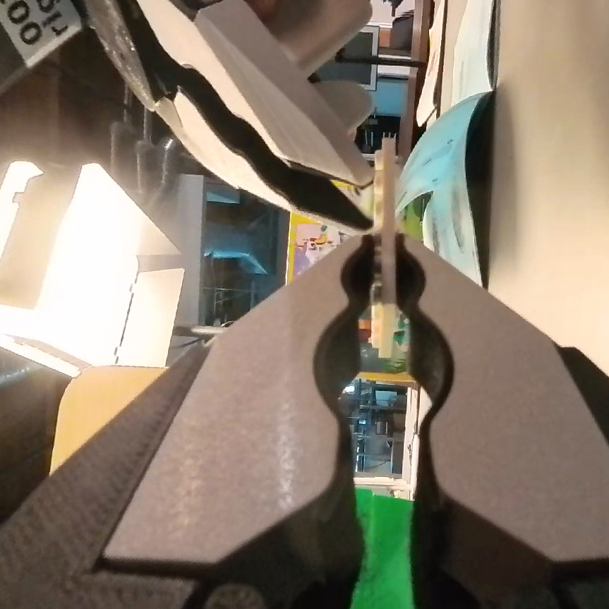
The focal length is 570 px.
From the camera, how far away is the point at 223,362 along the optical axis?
0.096 m

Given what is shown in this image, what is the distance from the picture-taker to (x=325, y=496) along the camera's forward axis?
0.235ft

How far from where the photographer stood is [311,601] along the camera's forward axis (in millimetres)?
251

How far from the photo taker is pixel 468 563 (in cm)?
6.9

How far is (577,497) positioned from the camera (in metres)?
0.067
